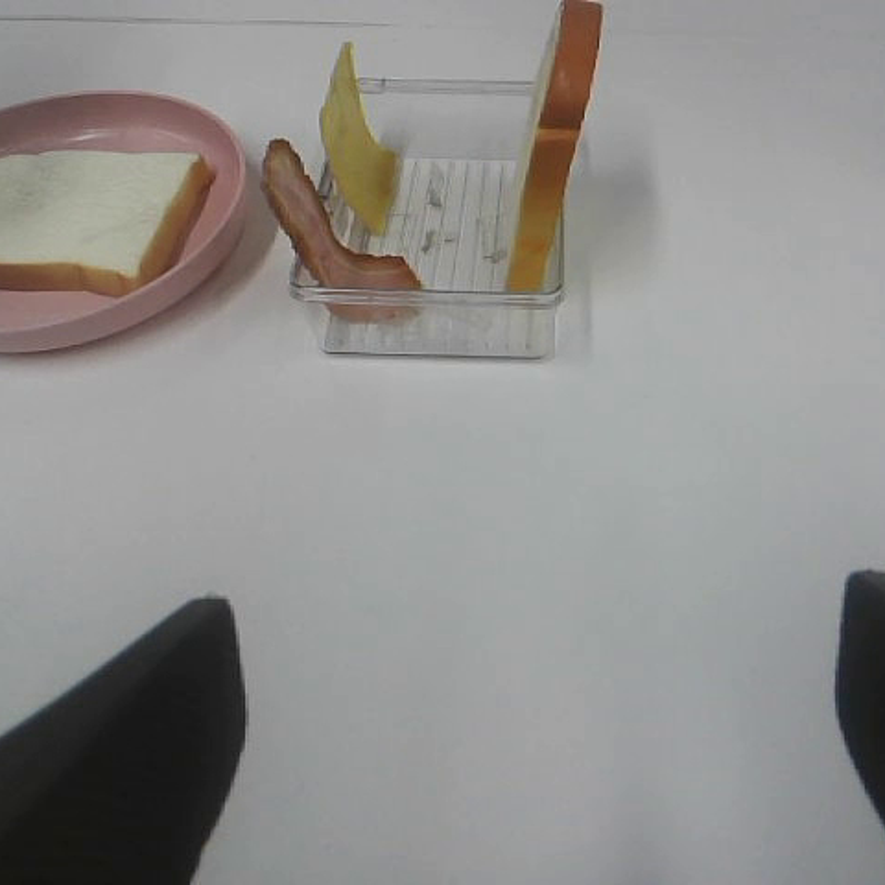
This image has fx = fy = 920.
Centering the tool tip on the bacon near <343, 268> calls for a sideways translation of 8.3 centimetres left.
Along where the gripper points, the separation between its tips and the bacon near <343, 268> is 35.5 centimetres.
